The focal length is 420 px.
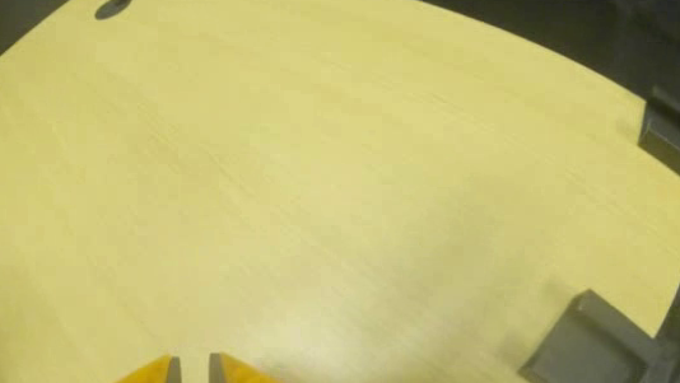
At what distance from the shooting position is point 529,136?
0.890 feet

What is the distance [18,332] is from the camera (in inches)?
9.07

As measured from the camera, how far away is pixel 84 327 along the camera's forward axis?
231mm

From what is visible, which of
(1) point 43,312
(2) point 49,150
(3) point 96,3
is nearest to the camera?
(1) point 43,312

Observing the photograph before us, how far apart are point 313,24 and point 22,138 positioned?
33.2 cm

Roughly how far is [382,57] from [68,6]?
52.3 cm

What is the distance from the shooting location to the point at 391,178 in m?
0.267

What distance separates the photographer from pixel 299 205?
265mm

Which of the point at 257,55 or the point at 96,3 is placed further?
the point at 96,3

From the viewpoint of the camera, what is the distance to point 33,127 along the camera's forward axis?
0.355m

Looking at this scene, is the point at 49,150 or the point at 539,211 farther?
the point at 49,150

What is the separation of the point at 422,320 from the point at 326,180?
115 mm

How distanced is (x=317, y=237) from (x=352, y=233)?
0.021 m

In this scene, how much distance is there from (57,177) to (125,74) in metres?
0.142

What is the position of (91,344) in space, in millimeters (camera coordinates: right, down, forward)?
(-157, 117, 224)

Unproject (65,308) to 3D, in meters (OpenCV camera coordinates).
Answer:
(-0.189, 0.096, 0.240)

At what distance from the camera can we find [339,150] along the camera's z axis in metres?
0.283

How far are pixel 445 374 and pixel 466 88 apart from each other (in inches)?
8.53

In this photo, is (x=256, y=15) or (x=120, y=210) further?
(x=256, y=15)

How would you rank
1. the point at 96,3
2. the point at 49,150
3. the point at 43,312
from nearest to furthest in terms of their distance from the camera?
the point at 43,312
the point at 49,150
the point at 96,3

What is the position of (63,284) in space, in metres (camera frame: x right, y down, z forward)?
(-0.198, 0.078, 0.251)

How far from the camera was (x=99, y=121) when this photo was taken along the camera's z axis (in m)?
0.338

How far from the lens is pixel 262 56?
1.139 feet
